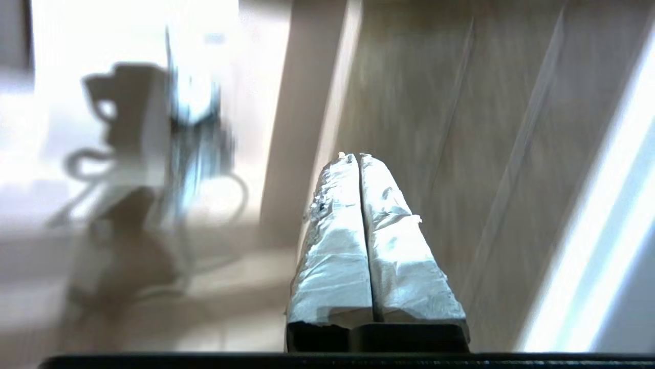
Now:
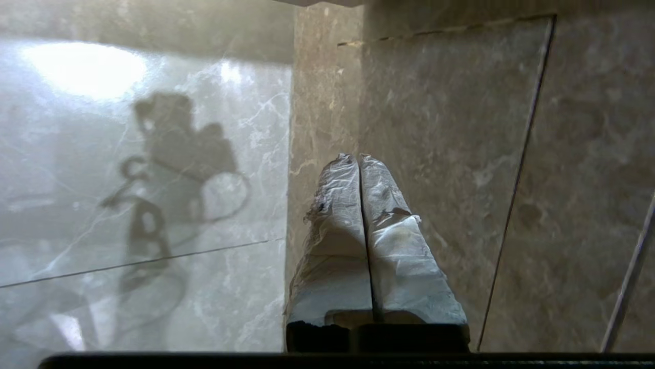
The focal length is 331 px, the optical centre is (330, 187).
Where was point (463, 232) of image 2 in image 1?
[406, 181]
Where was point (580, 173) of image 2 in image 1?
[482, 134]
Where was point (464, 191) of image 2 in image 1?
[410, 149]
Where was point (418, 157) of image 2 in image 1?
[380, 123]
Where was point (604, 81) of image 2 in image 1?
[501, 70]
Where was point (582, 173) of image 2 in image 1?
[483, 133]
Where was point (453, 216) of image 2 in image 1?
[400, 169]
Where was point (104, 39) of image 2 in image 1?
out of view
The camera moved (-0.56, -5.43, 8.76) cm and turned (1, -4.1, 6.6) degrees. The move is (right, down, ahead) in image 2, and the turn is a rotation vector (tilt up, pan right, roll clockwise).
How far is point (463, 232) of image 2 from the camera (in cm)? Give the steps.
In image 1: (406, 181)
Lens distortion: small
With the camera's turn undone = (406, 181) rotated by (-1, 4.1, -6.6) degrees = (430, 176)
Disparity in y = 176 - 232 = -56 px
Pixels from centre = 176 - 187 = -11 px
Depth = (focal length · move down - pixels from centre · move ahead) / disparity = (331 · (-5.43) - (-11) · 8.76) / (-56) = (-1797.33 - (-96.36)) / (-56) = -1700.97 / (-56) = 30.4 cm
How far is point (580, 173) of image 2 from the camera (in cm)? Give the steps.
In image 1: (482, 134)
Lens distortion: small
With the camera's turn undone = (482, 134) rotated by (-1, 4.1, -6.6) degrees = (504, 119)
Disparity in x = 504 - 580 = -76 px
Pixels from centre = 504 - 330 = 174 px
Depth = (focal length · move right - pixels from centre · move ahead) / disparity = (331 · (-0.56) - 174 · 8.76) / (-76) = (-185.36 - 1524.24) / (-76) = -1709.6 / (-76) = 22.5 cm
